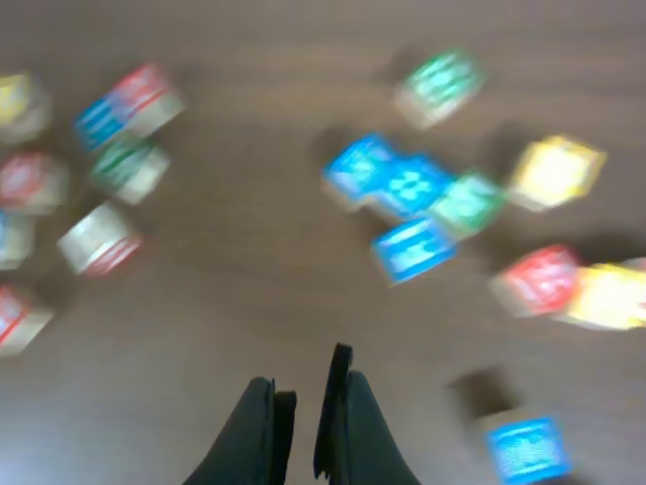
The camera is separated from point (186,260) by 31.0 centimeters.
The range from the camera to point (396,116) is 32.1 centimeters.
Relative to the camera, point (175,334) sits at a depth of 30.1 centimeters.
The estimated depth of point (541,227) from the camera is 30.3 centimeters.
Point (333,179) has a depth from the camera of 28.6 centimeters.
